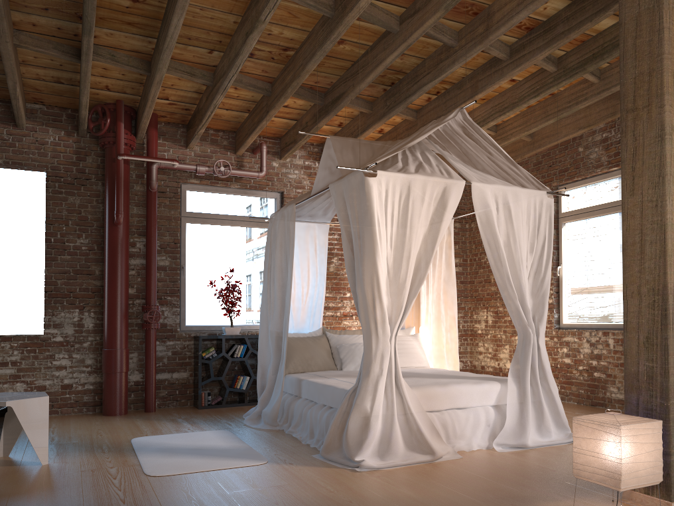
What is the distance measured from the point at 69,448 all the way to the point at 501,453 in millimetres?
3426

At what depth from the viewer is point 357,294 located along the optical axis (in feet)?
14.0

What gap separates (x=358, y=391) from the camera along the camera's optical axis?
4.10 metres

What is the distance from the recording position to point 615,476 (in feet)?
8.98

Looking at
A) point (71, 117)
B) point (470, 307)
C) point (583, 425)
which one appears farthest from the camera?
point (470, 307)

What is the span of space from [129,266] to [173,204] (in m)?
0.95

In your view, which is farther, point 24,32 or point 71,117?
point 71,117

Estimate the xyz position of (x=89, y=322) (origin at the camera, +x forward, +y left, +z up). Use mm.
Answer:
(6620, 2750, -778)

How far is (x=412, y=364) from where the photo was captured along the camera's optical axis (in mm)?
6359

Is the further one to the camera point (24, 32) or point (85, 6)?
point (24, 32)

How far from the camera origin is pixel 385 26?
16.2ft

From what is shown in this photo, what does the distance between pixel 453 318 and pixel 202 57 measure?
3.59 meters

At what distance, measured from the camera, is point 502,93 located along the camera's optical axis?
6447mm

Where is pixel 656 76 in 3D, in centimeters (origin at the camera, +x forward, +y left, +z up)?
(313, -170, 94)

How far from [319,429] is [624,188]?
9.36ft

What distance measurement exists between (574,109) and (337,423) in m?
4.29

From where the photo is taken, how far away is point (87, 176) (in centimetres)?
680

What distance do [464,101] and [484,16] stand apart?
1234mm

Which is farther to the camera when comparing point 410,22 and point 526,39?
point 526,39

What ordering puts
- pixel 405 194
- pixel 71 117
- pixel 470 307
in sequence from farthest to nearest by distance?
pixel 470 307 > pixel 71 117 > pixel 405 194

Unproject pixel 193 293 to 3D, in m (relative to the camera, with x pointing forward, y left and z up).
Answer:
(7.21, 1.74, -0.49)

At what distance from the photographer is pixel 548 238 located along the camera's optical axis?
486 cm

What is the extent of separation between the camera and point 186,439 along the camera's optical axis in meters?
4.96
